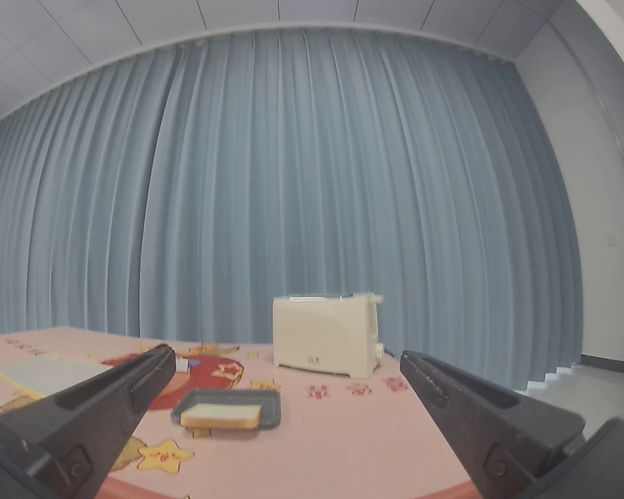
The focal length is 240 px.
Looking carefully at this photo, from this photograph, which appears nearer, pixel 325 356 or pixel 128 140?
pixel 325 356

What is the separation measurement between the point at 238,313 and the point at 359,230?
28.59 inches

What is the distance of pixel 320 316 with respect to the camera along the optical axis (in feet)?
1.545

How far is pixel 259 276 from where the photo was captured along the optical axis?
113.3cm

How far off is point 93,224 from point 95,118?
83.8cm

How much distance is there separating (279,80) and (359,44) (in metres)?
0.667

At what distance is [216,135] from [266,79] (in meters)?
0.503

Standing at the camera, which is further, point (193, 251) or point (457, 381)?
point (193, 251)

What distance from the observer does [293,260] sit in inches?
45.32

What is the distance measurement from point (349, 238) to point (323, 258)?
0.165 m

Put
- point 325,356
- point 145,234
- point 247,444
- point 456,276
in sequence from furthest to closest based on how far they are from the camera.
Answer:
1. point 456,276
2. point 145,234
3. point 325,356
4. point 247,444

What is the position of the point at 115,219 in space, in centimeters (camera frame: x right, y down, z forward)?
(-115.6, -16.7, 111.8)

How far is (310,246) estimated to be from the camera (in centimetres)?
116.5

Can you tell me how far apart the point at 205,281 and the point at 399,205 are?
1.078m

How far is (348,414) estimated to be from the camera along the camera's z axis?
0.308 metres

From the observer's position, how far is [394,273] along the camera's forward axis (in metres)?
1.192

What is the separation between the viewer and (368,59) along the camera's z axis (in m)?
1.288

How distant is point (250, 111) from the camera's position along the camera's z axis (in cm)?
120.8

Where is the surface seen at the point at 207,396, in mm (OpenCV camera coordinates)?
(-171, 252, 342)

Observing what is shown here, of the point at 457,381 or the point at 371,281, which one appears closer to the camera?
the point at 457,381

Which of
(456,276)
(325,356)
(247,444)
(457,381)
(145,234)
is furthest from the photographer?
(456,276)

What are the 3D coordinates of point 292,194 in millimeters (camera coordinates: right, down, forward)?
(-99, -281, 1182)

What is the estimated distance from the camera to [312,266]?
1158 millimetres
